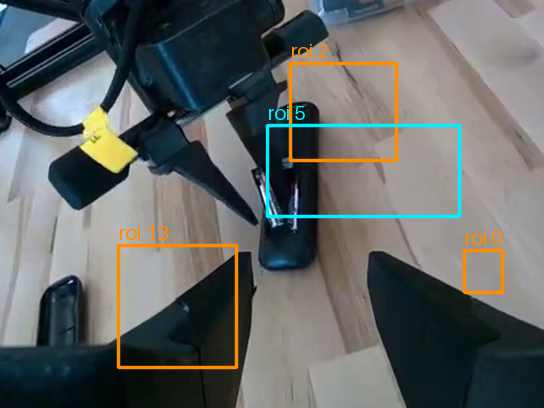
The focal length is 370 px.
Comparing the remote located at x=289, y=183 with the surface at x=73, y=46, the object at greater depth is the surface at x=73, y=46.
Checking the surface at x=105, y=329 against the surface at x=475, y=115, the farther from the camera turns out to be the surface at x=105, y=329.
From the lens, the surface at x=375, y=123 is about 28.0 centimetres away.
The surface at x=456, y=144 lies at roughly 24.6 centimetres from the camera.
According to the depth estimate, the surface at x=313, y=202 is 25.9 centimetres from the camera.
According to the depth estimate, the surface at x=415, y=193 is 24.2 centimetres from the camera.
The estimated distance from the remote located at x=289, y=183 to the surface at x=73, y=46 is 43.8 centimetres.
